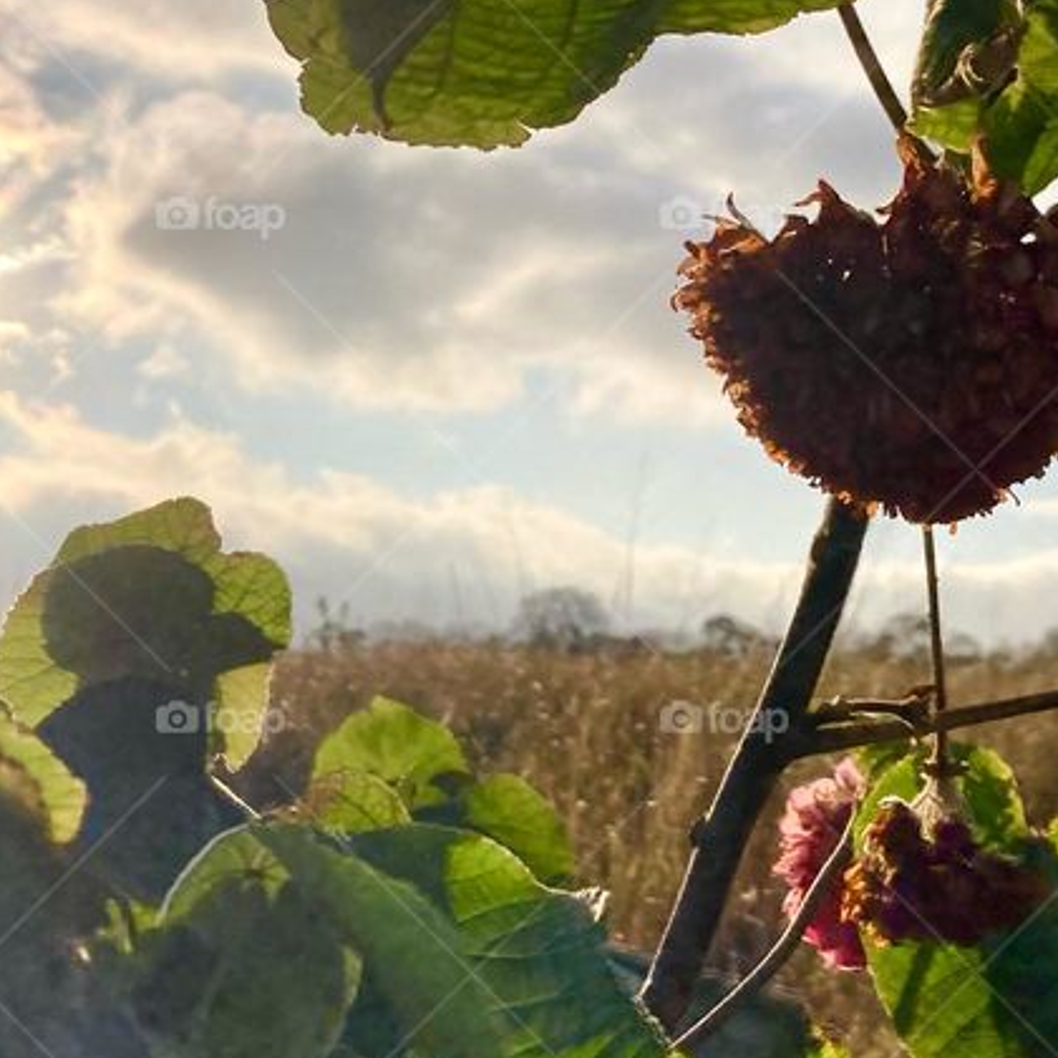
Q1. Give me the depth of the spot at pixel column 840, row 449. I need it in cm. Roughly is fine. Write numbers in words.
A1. Sixty-nine centimetres

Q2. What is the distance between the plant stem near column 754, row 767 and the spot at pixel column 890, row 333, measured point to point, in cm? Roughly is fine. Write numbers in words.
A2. Twelve centimetres

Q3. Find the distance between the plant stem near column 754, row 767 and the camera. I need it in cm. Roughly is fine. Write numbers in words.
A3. Seventy-four centimetres

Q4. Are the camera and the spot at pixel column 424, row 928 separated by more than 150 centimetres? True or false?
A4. False

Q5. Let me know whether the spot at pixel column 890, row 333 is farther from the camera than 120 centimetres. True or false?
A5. False

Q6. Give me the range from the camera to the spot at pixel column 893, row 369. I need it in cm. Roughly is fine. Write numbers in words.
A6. Sixty-nine centimetres

